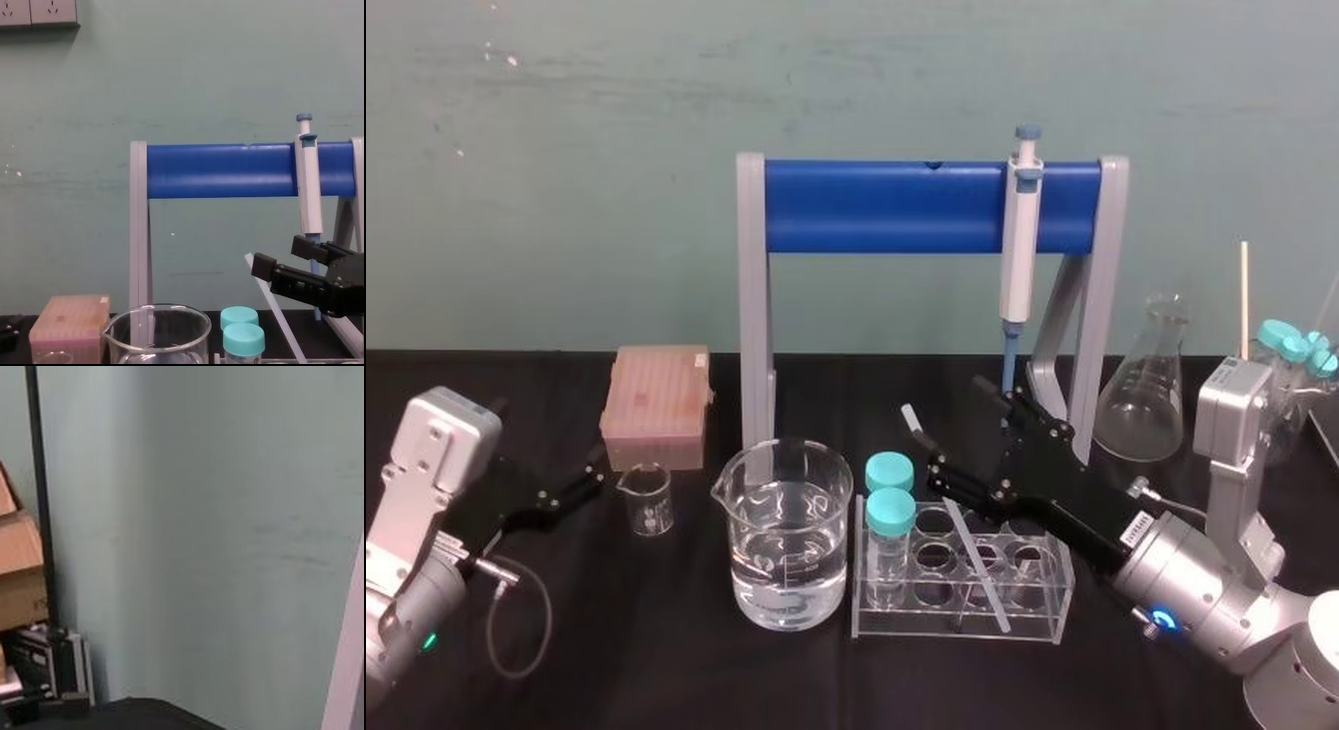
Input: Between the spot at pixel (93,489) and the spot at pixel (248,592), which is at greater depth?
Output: The spot at pixel (93,489).
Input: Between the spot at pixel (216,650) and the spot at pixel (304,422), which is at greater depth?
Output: The spot at pixel (216,650).
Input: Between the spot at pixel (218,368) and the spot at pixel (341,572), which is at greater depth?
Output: The spot at pixel (218,368).
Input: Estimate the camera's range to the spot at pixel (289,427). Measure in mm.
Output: 1023 mm.
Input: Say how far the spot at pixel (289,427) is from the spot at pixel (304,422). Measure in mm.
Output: 37 mm.
